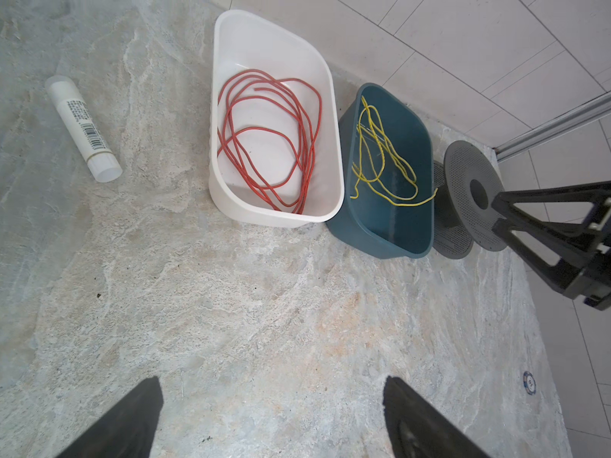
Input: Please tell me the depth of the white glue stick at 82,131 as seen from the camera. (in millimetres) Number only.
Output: 216
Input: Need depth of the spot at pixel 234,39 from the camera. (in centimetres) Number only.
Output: 33.1
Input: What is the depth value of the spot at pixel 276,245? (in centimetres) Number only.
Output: 32.5
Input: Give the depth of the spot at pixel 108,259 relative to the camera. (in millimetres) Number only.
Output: 220
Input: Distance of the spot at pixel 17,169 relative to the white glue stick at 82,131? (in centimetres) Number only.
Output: 6.4
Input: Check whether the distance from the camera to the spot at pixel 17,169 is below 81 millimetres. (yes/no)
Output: No.
